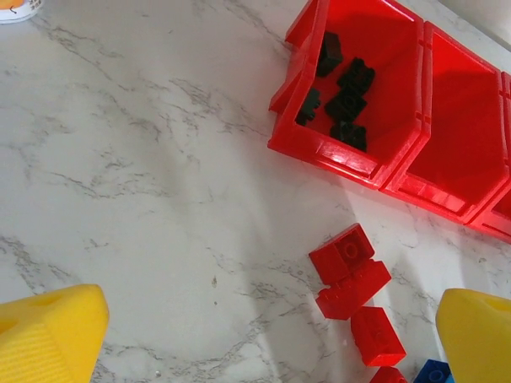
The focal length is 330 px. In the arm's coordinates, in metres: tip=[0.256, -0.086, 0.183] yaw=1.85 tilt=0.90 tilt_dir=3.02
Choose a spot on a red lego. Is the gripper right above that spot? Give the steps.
Red lego: pixel (379, 345)
Where the gripper would land: (170, 299)
Gap right in the picture ≈ 0.171 m
Gap up in the picture ≈ -0.035 m
Picture right, in the arm's axes = (cos(yaw), sin(yaw)) = (cos(1.85), sin(1.85)) = (-0.276, 0.961)
Picture up, in the arm's axes = (-sin(yaw), cos(yaw)) = (-0.961, -0.276)
Move = gap right * picture right + gap up * picture up = 0.171 * (-0.276, 0.961) + (-0.035) * (-0.961, -0.276) = (-0.014, 0.174) m
New position = tip + move = (0.256, -0.086) + (-0.014, 0.174) = (0.242, 0.088) m
Length of the move = sqrt((-0.014)^2 + 0.174^2) = 0.175 m
Lined up (within 0.02 m)? 0.175 >= 0.02, so no
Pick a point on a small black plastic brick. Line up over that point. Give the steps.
Small black plastic brick: pixel (330, 58)
Where the gripper would land: (170, 299)
Gap right in the picture ≈ 0.129 m
Gap up in the picture ≈ 0.236 m
Picture right, in the arm's axes = (cos(yaw), sin(yaw)) = (cos(1.85), sin(1.85)) = (-0.276, 0.961)
Picture up, in the arm's axes = (-sin(yaw), cos(yaw)) = (-0.961, -0.276)
Move = gap right * picture right + gap up * picture up = 0.129 * (-0.276, 0.961) + 0.236 * (-0.961, -0.276) = (-0.262, 0.059) m
New position = tip + move = (0.256, -0.086) + (-0.262, 0.059) = (-0.006, -0.027) m
Length of the move = sqrt((-0.262)^2 + 0.059^2) = 0.269 m
Lined up already (within 0.02 m)? 0.269 >= 0.02, so no
